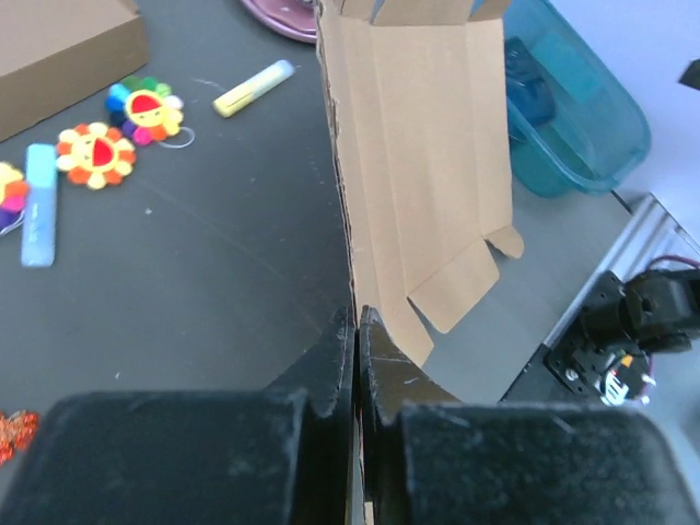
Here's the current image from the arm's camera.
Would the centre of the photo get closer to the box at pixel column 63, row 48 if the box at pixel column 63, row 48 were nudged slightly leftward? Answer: no
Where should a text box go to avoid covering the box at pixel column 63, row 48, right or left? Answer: right
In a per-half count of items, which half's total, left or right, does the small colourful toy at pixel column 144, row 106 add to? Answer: left
